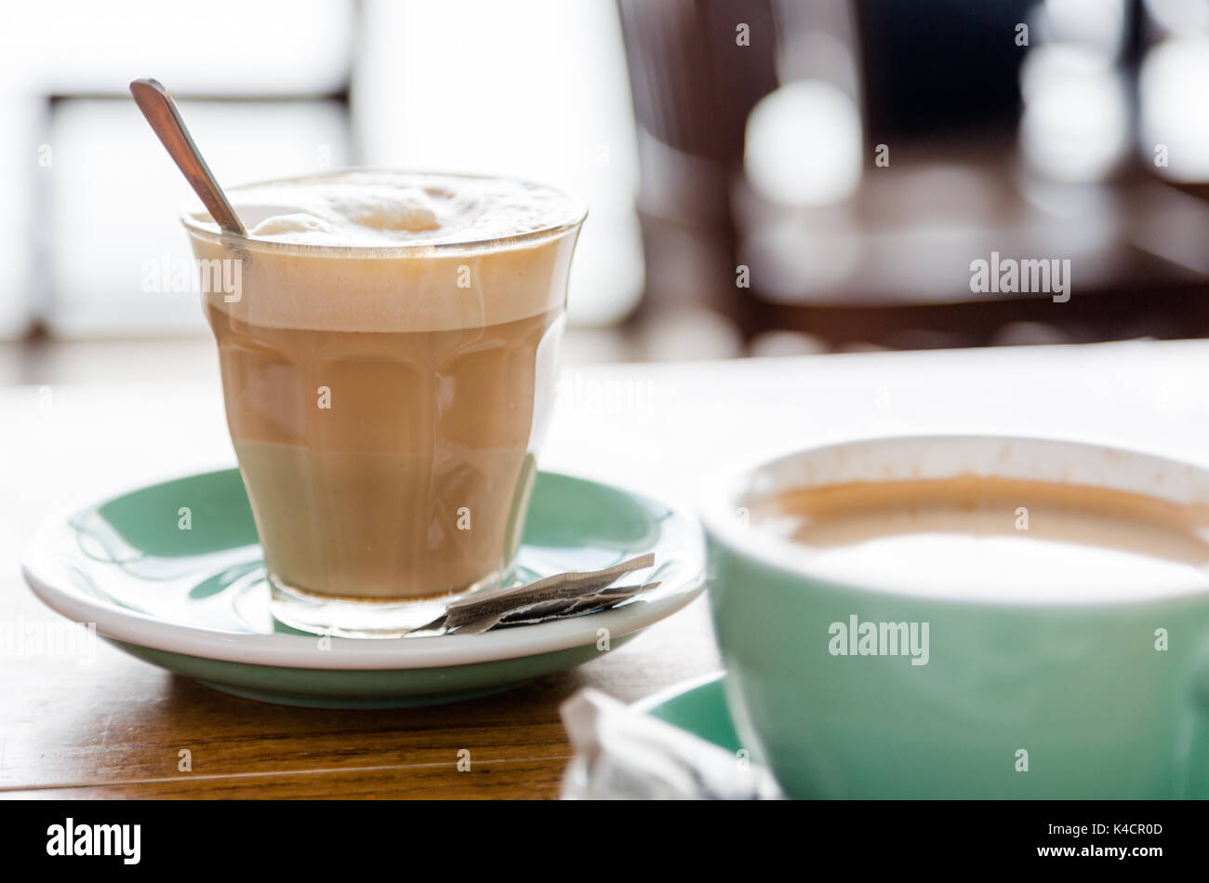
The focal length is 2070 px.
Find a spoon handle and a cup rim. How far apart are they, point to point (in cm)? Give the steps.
Spoon handle: at (184, 150), depth ~ 42.4 cm
Cup rim: at (382, 249), depth ~ 42.9 cm
Gap across the image ~ 4.5 cm
Depth gap = 42.9 - 42.4 = 0.5 cm
Distance = sqrt(gap across the image**2 + depth gap**2) = sqrt(4.5**2 + 0.5**2) = 4.5 cm
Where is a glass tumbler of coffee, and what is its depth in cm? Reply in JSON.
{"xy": [386, 381], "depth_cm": 44.5}
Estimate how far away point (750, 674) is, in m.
0.345
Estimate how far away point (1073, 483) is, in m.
0.374
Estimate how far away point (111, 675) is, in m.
0.436
